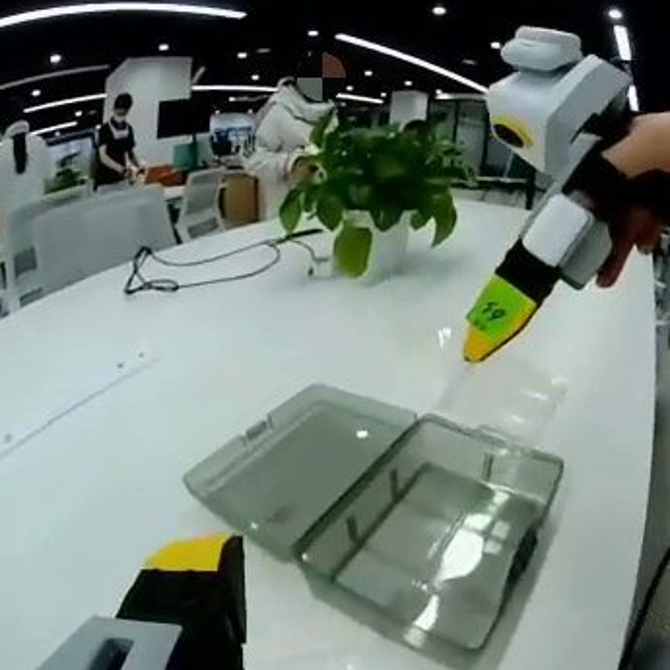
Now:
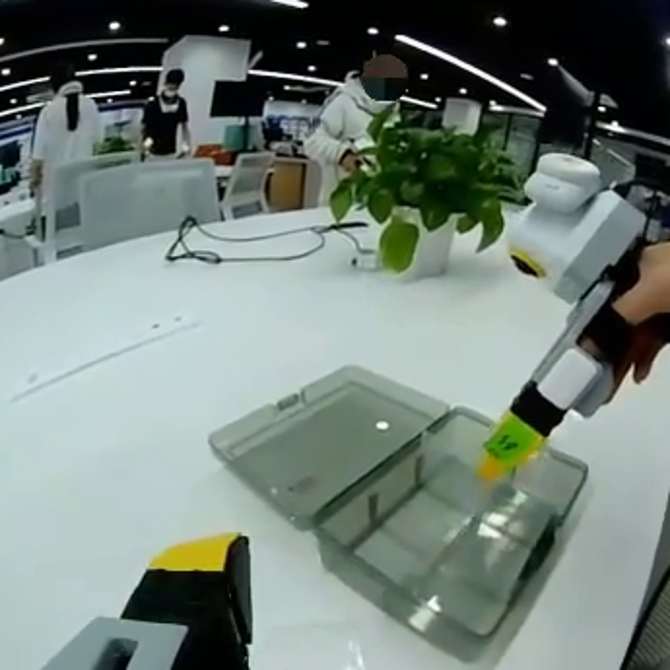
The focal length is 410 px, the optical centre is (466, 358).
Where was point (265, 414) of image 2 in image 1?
[235, 446]
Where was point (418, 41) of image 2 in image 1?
[358, 38]
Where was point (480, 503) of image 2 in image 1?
[460, 507]
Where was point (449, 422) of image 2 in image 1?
[418, 431]
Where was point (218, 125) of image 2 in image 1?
[166, 146]
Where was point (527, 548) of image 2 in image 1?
[511, 552]
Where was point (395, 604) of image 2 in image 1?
[385, 626]
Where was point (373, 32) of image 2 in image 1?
[314, 34]
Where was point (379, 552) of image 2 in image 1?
[363, 574]
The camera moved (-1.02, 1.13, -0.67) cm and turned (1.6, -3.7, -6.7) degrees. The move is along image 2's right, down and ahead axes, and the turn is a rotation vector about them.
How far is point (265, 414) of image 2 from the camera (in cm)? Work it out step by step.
In image 1: (235, 446)
Lens distortion: too large to triangulate
Depth ≈ 29.4 cm
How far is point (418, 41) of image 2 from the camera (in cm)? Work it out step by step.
In image 1: (358, 38)
Lens distortion: too large to triangulate
Depth ≈ 395.7 cm
